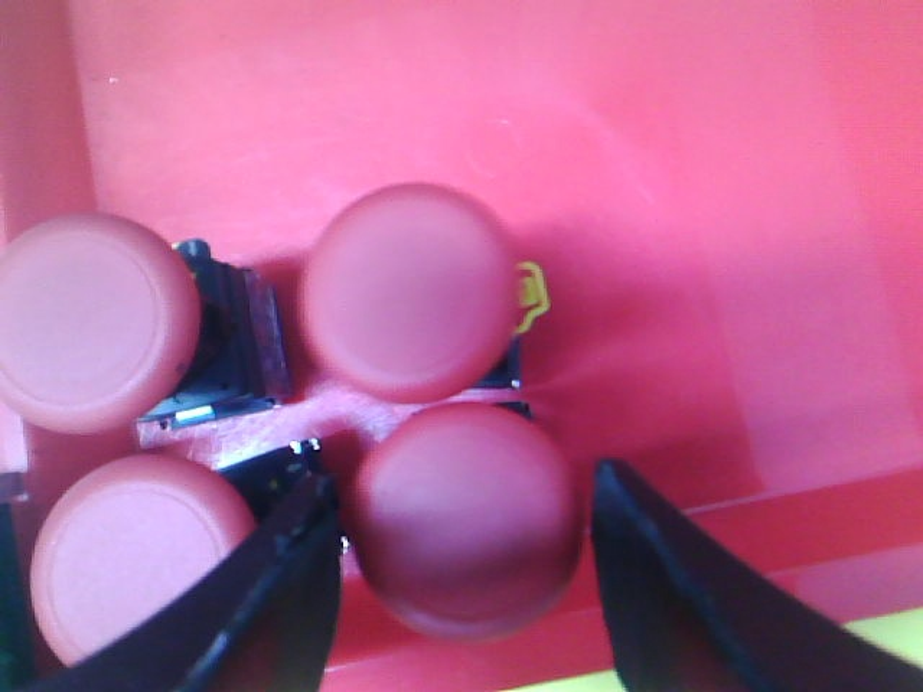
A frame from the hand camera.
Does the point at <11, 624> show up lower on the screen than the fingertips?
yes
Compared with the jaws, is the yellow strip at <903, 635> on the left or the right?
right
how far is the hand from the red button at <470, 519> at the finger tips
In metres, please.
0.004
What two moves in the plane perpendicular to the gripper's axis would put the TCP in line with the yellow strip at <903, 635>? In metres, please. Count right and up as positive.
[0.113, -0.069]
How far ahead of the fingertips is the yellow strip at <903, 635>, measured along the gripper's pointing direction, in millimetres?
49
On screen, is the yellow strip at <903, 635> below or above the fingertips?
below
